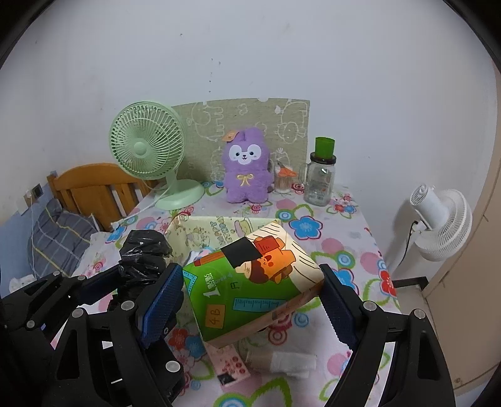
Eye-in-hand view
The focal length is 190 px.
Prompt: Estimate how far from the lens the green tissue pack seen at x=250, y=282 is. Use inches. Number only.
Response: 3.8

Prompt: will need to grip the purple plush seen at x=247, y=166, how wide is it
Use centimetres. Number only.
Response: 12.8

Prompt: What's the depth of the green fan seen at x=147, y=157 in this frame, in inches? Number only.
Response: 16.0

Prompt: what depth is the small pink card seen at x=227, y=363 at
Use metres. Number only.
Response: 0.207

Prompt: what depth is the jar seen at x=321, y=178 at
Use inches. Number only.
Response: 18.8

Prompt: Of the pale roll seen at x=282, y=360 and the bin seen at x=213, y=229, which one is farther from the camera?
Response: bin

